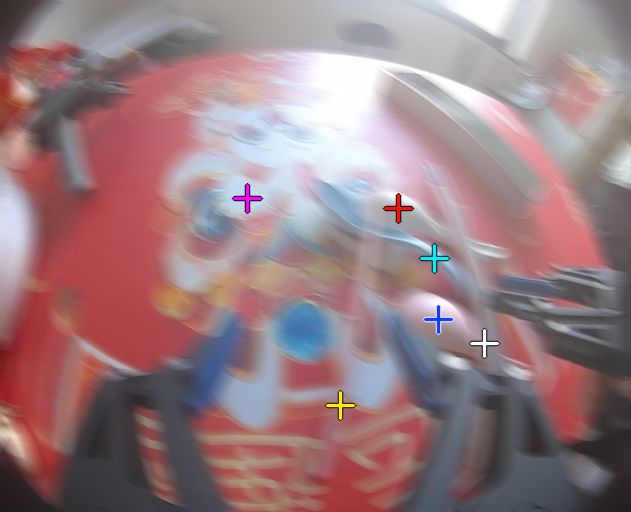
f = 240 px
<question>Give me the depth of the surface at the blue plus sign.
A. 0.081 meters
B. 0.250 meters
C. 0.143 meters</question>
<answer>C. 0.143 meters</answer>
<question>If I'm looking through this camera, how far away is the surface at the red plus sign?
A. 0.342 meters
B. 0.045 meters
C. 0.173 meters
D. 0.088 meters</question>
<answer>C. 0.173 meters</answer>
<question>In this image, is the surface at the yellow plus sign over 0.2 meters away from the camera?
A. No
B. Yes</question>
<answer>A. No</answer>
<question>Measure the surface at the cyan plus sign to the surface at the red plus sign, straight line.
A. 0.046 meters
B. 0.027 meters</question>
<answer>A. 0.046 meters</answer>
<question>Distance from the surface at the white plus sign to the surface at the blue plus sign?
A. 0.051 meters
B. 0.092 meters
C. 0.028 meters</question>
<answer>A. 0.051 meters</answer>
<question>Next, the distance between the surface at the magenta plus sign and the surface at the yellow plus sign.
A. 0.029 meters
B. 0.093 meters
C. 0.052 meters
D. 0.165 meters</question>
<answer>D. 0.165 meters</answer>
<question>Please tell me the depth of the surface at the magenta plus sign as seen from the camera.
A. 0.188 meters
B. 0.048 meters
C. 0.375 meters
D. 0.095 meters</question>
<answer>A. 0.188 meters</answer>
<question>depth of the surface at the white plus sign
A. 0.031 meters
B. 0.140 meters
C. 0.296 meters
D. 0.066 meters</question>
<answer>B. 0.140 meters</answer>
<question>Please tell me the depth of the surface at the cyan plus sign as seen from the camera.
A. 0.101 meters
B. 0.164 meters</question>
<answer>B. 0.164 meters</answer>
